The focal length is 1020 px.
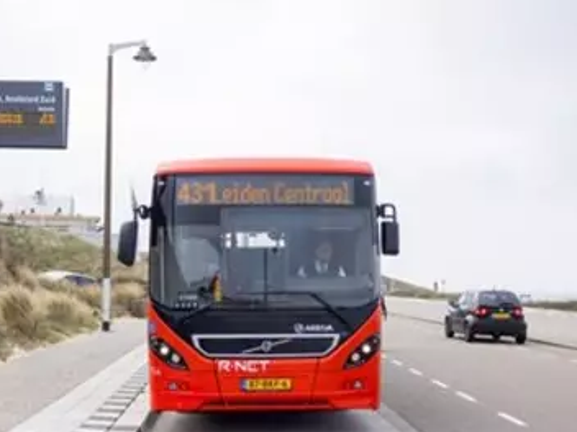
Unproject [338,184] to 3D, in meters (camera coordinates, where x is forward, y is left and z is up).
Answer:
(10.70, -0.52, 0.33)

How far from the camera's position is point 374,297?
1045 centimetres

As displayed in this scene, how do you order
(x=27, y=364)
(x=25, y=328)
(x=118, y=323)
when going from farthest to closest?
(x=118, y=323), (x=25, y=328), (x=27, y=364)

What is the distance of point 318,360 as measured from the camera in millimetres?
10077

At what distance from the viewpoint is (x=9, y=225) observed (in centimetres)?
5176

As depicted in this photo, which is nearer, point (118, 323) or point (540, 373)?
point (540, 373)

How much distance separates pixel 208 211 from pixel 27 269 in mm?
25163

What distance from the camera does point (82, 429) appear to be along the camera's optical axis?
10.5 meters

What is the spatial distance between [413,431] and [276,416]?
191 centimetres

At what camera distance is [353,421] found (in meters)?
11.9

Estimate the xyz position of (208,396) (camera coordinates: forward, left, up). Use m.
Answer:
(10.08, 0.79, -1.81)

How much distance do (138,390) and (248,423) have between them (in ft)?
10.5

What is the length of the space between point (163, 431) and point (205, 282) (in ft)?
6.92

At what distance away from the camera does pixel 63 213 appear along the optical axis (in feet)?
223

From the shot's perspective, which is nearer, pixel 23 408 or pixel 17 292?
pixel 23 408

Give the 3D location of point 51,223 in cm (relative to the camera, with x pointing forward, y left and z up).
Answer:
(6849, 1610, -48)

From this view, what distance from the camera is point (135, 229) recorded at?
10.1 metres

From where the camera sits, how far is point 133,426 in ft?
35.2

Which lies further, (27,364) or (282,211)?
(27,364)

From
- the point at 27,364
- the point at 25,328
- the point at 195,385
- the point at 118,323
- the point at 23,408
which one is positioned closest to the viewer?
the point at 195,385

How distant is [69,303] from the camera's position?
30279mm

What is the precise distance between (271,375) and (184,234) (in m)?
1.70

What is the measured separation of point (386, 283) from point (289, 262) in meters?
1.28
